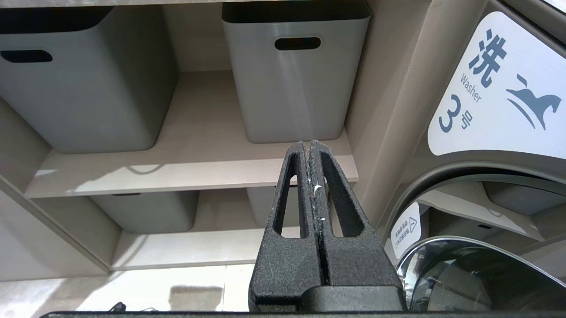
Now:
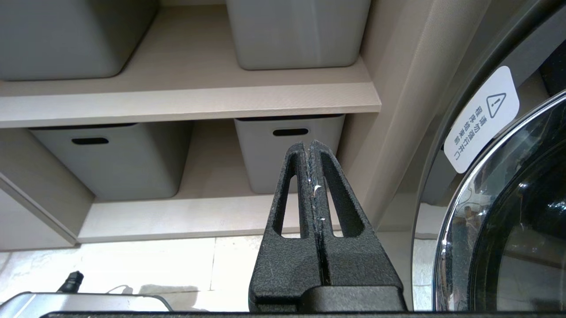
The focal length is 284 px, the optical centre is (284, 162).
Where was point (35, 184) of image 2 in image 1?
[81, 228]
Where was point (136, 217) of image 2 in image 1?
[158, 248]
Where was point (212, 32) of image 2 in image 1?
[224, 101]
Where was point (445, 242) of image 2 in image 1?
hidden
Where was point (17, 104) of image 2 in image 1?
[77, 175]
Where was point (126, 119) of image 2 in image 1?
[162, 188]
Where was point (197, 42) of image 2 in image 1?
[212, 112]
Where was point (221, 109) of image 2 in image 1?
[236, 181]
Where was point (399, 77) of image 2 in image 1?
[368, 167]
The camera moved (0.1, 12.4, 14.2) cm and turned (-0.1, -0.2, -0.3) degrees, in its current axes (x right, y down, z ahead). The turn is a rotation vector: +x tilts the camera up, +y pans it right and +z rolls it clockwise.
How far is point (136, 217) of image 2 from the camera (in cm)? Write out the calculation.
Match in image 1: (158, 248)
Lens distortion: small
With the camera's turn undone = (158, 248) rotated by (0.1, 0.2, 0.3) degrees = (159, 247)
Shift in y = 247 - 217 = 30 px
Pixels from centre = 247 - 162 = 85 px
Depth = (focal length * move down - pixels from centre * move ahead) / shift = (284 * 12.4 - 85 * 14.2) / 30 = (3521.6 - 1207) / 30 = 2314.6 / 30 = 77.2 cm
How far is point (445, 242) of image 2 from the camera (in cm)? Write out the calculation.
Match in image 1: hidden, so can't triangulate
Estimated depth: about 25.9 cm
